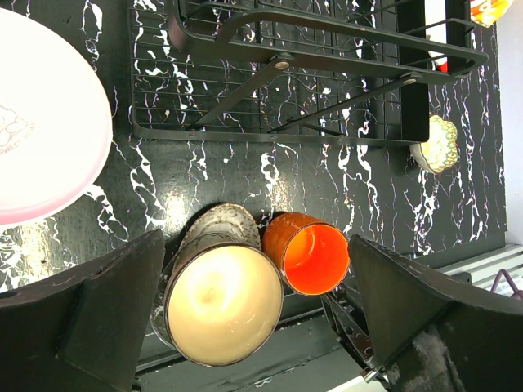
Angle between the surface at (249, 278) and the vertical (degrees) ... 34
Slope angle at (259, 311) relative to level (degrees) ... 58
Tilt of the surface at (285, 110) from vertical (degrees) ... 89
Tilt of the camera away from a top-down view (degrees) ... 25
